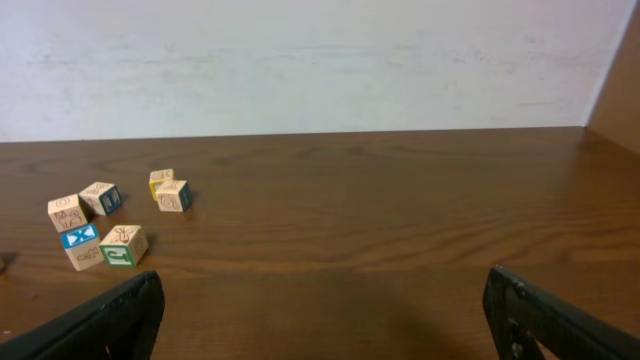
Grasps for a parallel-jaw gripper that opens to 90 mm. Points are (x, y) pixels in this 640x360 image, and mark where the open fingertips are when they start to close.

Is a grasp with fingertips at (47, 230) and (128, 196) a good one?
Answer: Yes

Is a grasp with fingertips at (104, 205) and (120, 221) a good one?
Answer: No

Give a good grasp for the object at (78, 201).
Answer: [[47, 225], [126, 196]]

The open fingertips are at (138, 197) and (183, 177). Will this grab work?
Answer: Yes

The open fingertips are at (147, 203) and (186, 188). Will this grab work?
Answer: Yes

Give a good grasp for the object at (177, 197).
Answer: [[139, 202], [191, 185]]

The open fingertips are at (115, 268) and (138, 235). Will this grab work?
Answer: Yes

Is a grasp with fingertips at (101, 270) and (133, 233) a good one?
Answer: Yes

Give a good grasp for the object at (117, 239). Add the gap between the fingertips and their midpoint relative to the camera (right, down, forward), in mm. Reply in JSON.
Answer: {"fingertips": [[103, 274], [147, 230]], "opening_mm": 66, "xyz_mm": [-196, 74, 332]}

